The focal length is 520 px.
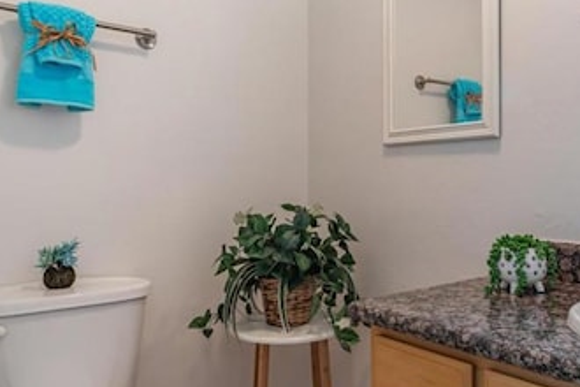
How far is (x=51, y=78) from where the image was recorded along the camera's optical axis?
171 cm

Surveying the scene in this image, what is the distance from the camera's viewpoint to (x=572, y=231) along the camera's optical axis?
124 centimetres

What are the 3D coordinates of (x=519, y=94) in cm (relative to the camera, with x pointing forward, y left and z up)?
(137, -64, 28)

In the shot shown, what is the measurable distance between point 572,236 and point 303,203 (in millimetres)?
1241

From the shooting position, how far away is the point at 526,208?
1359 mm

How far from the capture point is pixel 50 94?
5.57ft

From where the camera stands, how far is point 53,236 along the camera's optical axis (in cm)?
180

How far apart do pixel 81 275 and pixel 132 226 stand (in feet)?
0.72

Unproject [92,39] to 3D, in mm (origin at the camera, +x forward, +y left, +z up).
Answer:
(1853, 628, 505)

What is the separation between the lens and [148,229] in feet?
6.43

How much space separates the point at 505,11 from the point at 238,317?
140 cm

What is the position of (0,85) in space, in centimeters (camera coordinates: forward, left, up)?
(172, 84, 32)

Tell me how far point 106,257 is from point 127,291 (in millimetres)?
262

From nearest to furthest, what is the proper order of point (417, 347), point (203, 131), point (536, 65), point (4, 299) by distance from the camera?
1. point (417, 347)
2. point (536, 65)
3. point (4, 299)
4. point (203, 131)

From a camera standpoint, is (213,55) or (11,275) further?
(213,55)

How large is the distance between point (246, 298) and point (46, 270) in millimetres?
596

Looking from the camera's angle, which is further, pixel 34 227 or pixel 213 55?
pixel 213 55

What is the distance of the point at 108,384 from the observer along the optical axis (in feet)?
5.39

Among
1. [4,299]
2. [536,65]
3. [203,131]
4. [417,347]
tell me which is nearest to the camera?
[417,347]

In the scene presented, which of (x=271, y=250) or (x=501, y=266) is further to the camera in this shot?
(x=271, y=250)

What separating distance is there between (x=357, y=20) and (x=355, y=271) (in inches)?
38.3

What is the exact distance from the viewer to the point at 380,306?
1.08 meters

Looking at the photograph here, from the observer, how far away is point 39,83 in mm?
1688
